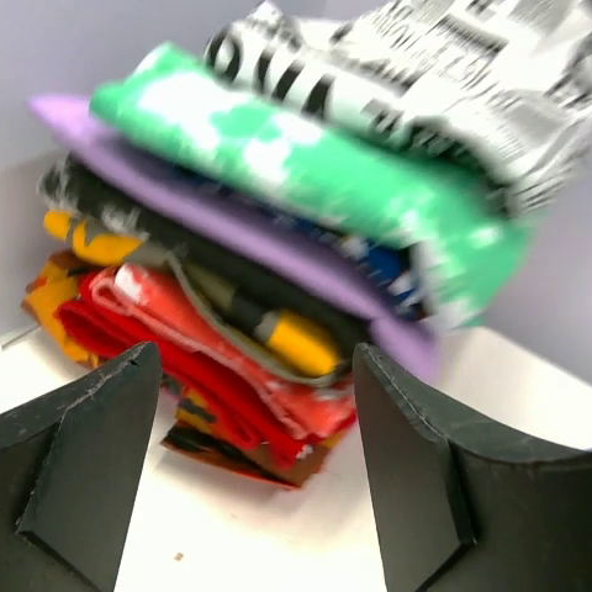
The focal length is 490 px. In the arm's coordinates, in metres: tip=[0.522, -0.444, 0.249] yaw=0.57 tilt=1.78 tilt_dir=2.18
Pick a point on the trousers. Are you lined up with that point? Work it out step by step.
Trousers: pixel (466, 74)
Spot straight below the gripper: below the picture
Gap right in the picture ~ 0.148 m
Gap up in the picture ~ 0.292 m
Picture right, in the arm's axes = (cos(yaw), sin(yaw)) = (cos(0.57), sin(0.57)) = (0.842, 0.540)
Picture up, in the arm's axes = (-sin(yaw), cos(yaw)) = (-0.540, 0.842)
Move = gap right * picture right + gap up * picture up = 0.148 * (0.842, 0.540) + 0.292 * (-0.540, 0.842) = (-0.033, 0.326) m
Goal = tip + move = (0.522, -0.444) + (-0.033, 0.326) = (0.489, -0.118) m
Length of the move = sqrt((-0.033)**2 + 0.326**2) = 0.328 m
Lined up (within 0.02 m)? 0.328 >= 0.02, so no
